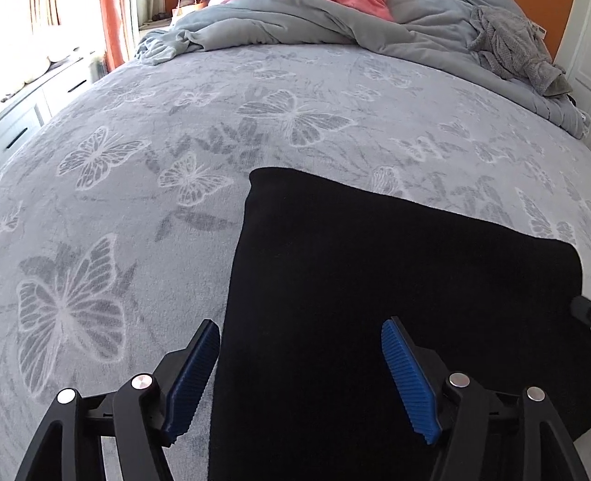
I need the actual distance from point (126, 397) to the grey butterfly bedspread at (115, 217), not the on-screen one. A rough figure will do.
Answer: Roughly 20 cm.
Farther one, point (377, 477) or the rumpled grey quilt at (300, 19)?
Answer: The rumpled grey quilt at (300, 19).
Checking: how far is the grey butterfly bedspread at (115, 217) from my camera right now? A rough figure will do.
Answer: Roughly 22 cm.
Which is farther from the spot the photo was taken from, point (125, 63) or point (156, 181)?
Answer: Point (125, 63).
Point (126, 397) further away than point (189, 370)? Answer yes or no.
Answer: No.
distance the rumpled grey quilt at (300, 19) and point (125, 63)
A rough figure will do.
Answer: Roughly 47 cm.
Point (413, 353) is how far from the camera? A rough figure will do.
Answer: Roughly 9 cm.
